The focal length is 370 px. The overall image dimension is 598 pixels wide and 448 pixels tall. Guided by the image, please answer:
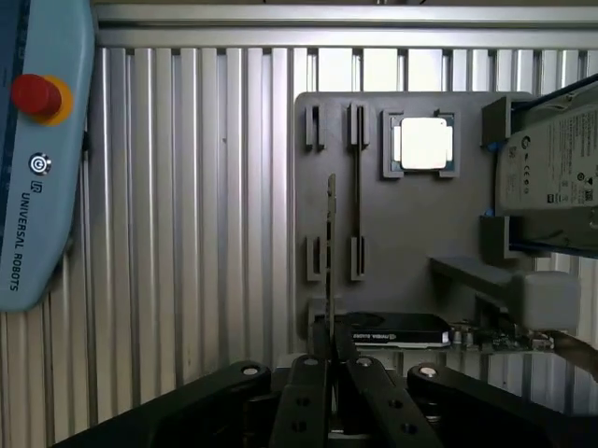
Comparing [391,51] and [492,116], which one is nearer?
[492,116]

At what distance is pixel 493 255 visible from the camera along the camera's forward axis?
298 millimetres

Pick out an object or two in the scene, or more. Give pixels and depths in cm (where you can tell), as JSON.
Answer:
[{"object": "grey holder tray", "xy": [420, 224], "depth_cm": 31.8}, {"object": "ribbed worktop", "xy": [186, 234], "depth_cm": 32.5}, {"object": "ram", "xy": [331, 252]}]

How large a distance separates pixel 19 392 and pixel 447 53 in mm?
490

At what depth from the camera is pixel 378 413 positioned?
7.9cm

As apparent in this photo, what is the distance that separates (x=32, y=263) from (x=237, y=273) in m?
0.163

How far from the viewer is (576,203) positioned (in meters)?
0.224

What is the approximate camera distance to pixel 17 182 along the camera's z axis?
0.930ft

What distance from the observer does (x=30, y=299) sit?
0.965 ft

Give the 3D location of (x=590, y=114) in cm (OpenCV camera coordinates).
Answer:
(17.2, -6.7, 21.5)

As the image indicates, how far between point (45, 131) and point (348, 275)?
0.268m

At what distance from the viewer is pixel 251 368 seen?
0.342 feet

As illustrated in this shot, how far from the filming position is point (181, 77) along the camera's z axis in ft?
1.054

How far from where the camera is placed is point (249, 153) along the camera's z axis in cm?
32.4

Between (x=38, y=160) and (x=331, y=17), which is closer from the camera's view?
(x=38, y=160)

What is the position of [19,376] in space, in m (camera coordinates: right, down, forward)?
(-0.252, 0.134, 0.328)

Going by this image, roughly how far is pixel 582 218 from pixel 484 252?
97 mm
